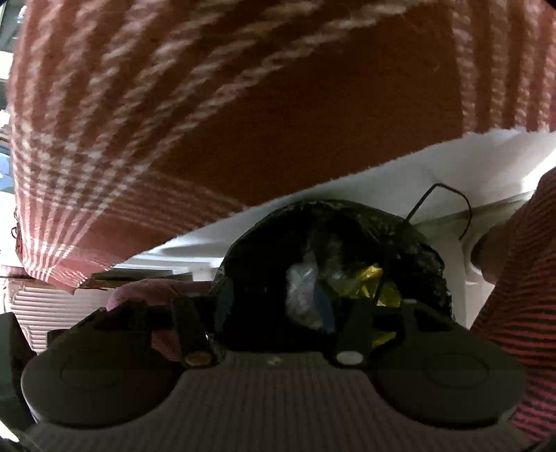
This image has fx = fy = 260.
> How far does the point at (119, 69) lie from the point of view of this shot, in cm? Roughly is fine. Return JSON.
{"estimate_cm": 4}
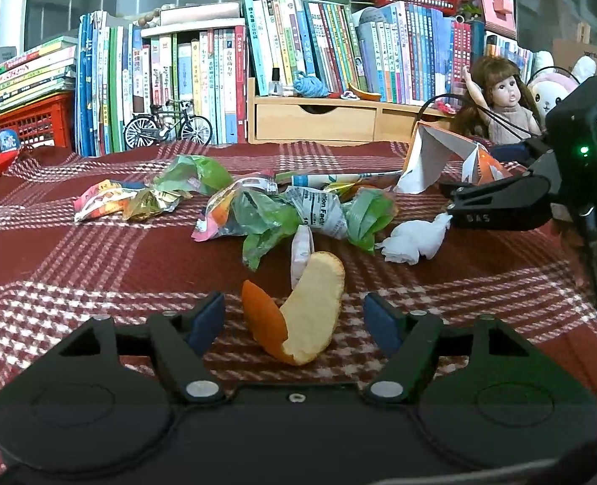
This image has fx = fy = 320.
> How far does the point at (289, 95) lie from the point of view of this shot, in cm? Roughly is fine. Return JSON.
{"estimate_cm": 57}
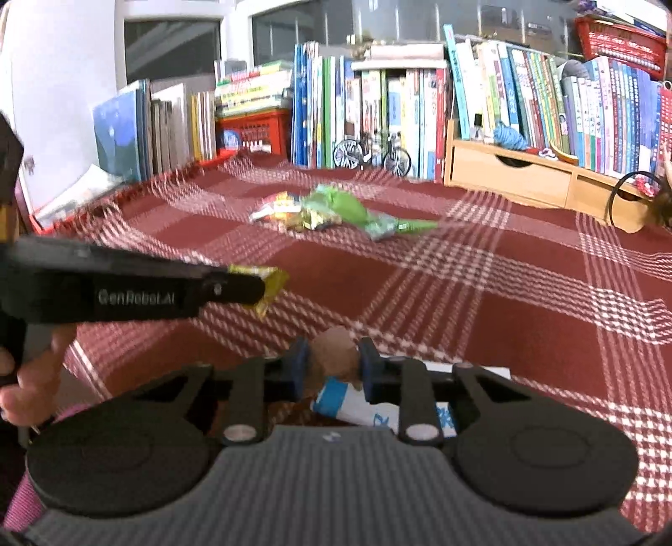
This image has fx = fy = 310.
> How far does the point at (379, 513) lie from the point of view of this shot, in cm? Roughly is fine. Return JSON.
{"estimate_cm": 4}
